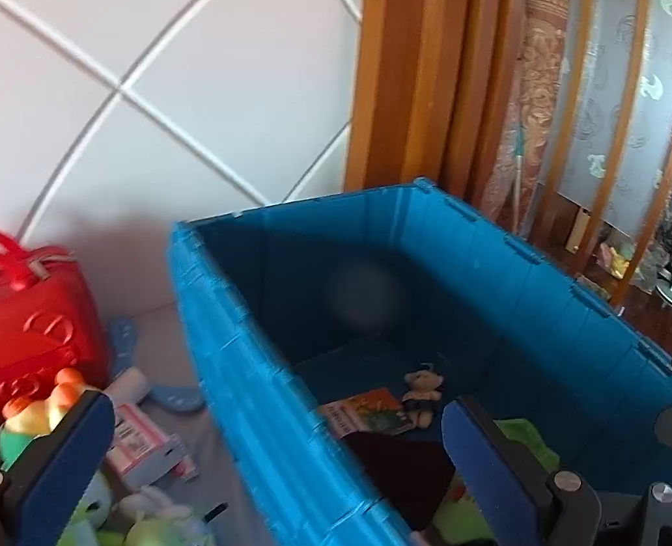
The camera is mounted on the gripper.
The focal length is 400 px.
I'd like the distance from the camera to point (224, 537). Answer in a sentence.
It's 413 mm away.
I'd like the distance from the camera to point (581, 418). Answer in a sentence.
It's 445 mm away.
I'd like the distance from the camera to point (236, 175). Answer in a sentence.
It's 728 mm away.
